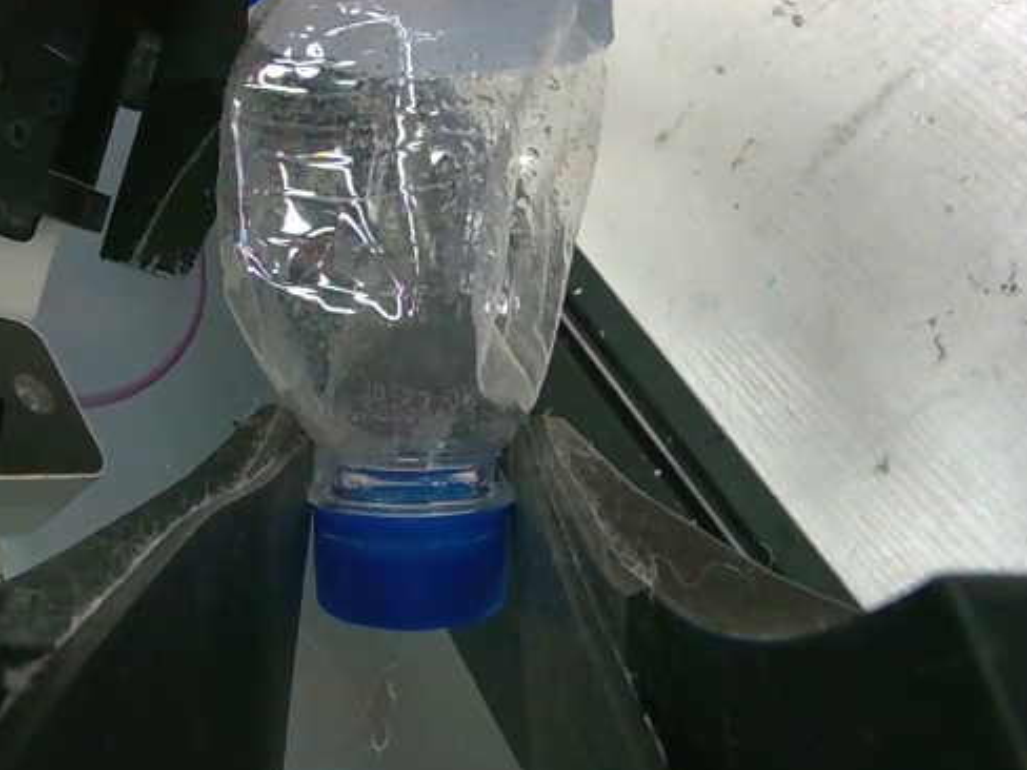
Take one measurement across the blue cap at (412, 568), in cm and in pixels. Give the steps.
Actual span ≈ 1.6 cm
Opposite edges: (412, 516), (414, 630)
Apparent span = √((414 − 412)² + (630 − 516)²) = 114 px
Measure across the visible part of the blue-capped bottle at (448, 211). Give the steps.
Actual span ≈ 5.1 cm
Opposite edges: (222, 185), (576, 227)
Apparent span = √((576 − 222)² + (227 − 185)²) = 356 px
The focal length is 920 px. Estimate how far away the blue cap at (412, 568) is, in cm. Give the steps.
Depth = focal length × actual span / apparent span = 920 × 1.6 / 114 = 12.9 cm
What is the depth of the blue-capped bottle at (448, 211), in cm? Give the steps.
Depth = focal length × actual span / apparent span = 920 × 5.1 / 356 = 13.2 cm
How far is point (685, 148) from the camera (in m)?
0.379
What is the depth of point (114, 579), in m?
0.077
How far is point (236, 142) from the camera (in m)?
0.127
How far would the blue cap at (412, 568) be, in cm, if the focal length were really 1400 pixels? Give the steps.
Depth = focal length × actual span / apparent span = 1400 × 1.6 / 114 = 19.6 cm
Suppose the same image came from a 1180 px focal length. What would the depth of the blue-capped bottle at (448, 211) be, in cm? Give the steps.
Depth = focal length × actual span / apparent span = 1180 × 5.1 / 356 = 16.9 cm
